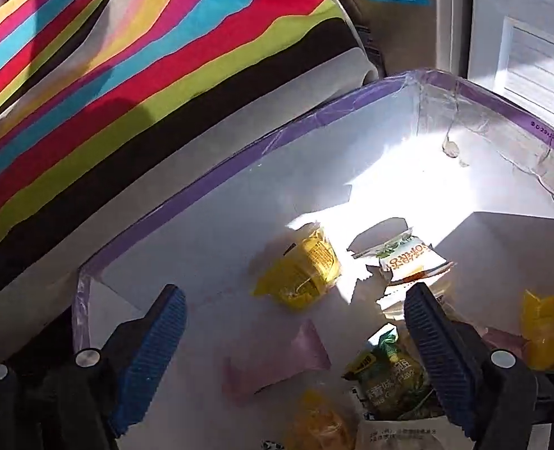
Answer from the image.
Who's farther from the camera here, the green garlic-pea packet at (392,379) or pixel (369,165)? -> Pixel (369,165).
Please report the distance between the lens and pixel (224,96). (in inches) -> 8.4 inches.
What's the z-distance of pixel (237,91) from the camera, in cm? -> 21.4 centimetres.
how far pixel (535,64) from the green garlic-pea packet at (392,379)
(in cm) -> 33.6 centimetres.
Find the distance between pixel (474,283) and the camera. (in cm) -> 24.6 centimetres.
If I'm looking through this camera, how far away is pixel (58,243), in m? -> 0.174 metres.
